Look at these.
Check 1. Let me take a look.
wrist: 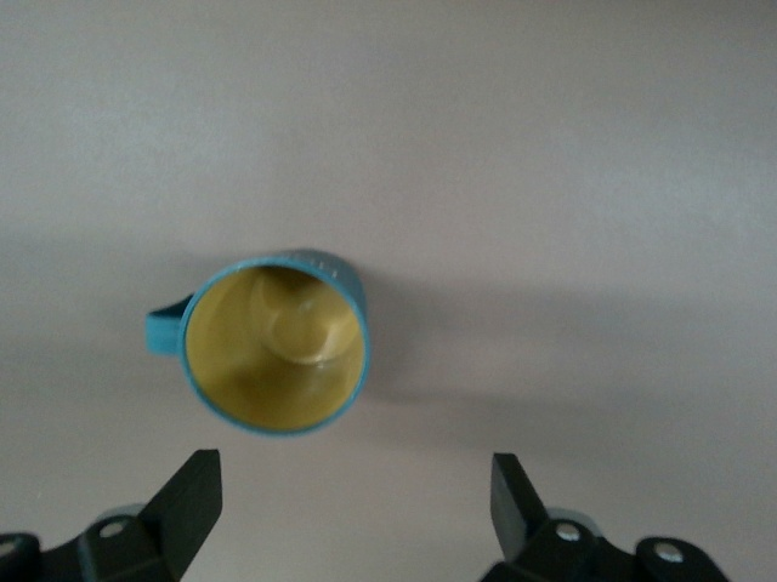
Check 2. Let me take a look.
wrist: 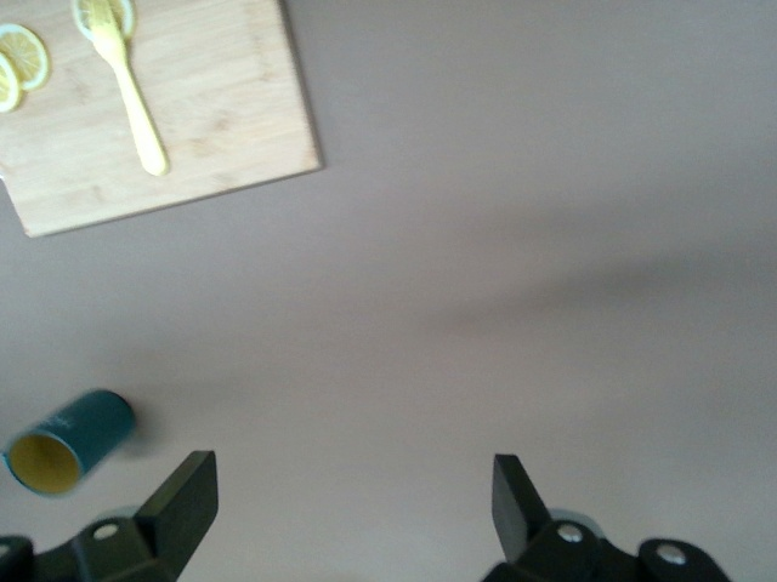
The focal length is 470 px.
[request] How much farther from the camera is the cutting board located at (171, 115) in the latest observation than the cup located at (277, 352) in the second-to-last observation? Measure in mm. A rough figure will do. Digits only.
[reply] 153
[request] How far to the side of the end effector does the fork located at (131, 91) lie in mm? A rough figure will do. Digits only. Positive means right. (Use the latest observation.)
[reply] -234
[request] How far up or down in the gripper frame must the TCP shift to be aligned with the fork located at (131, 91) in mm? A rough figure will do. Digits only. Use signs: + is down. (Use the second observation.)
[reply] -218
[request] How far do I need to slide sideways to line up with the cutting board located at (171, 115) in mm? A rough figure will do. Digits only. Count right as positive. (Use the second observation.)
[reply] -200
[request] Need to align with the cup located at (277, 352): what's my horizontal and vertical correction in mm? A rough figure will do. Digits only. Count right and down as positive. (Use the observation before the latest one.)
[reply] [-61, -6]
